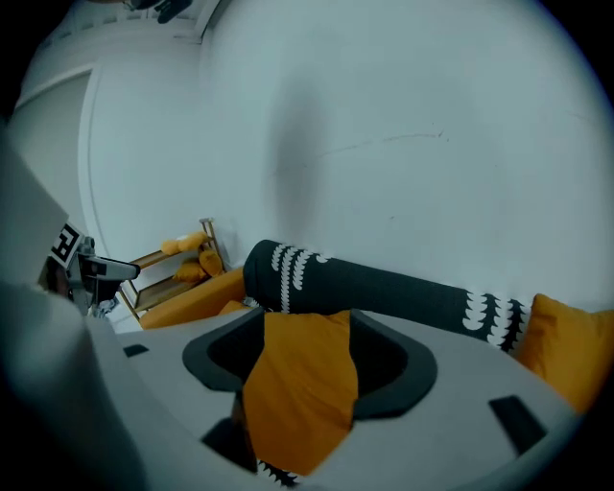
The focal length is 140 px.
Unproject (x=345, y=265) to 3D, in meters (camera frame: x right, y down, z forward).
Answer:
(0.095, 0.060, 0.369)

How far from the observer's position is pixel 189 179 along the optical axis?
2.757ft

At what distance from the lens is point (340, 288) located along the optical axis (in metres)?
0.358

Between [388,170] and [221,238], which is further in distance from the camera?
[221,238]

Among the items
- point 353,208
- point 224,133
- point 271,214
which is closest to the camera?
point 353,208

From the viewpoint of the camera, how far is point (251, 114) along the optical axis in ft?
1.472

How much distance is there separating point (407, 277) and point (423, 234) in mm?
98

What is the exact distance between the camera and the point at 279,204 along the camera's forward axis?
51.2 centimetres

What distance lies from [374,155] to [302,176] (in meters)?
0.209

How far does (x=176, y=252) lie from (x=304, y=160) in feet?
2.513

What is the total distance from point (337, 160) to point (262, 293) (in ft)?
1.923

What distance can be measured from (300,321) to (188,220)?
110.4 centimetres

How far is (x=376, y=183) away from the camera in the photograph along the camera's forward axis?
0.269 metres

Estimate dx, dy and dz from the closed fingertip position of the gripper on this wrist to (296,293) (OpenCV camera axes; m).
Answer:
(-0.035, 0.119, 0.358)

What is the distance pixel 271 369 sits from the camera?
0.241 metres

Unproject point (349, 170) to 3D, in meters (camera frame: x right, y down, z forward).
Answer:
(0.089, -0.160, 0.298)

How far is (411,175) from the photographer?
219 mm

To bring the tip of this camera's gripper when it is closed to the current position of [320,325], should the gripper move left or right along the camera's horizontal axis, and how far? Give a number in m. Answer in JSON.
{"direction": "right", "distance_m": 0.034}

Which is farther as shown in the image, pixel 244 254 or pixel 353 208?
pixel 244 254

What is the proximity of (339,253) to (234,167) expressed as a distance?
2.281 ft

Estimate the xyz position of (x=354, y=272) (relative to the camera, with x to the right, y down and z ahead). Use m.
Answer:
(0.111, 0.076, 0.344)

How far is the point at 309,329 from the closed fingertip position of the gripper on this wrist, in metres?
0.254

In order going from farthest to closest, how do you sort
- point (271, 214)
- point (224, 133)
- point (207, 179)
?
point (207, 179) > point (224, 133) > point (271, 214)

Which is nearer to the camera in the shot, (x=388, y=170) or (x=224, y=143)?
(x=388, y=170)

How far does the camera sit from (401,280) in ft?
0.902

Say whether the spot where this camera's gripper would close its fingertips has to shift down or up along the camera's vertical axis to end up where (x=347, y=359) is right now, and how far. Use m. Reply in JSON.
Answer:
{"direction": "down", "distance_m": 0.172}

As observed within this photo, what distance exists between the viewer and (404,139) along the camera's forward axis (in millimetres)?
202
